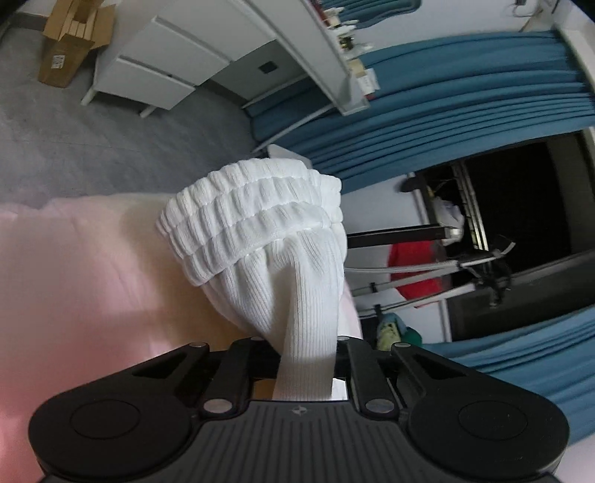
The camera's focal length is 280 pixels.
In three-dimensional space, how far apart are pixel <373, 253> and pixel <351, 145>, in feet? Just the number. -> 2.3
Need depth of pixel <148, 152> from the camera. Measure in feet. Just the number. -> 3.3
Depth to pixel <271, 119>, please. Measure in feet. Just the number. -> 5.9
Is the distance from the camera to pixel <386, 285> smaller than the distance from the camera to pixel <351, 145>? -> Yes.
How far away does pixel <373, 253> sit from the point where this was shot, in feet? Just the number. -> 5.2
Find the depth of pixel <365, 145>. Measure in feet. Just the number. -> 5.3
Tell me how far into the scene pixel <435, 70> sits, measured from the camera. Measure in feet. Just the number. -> 4.4
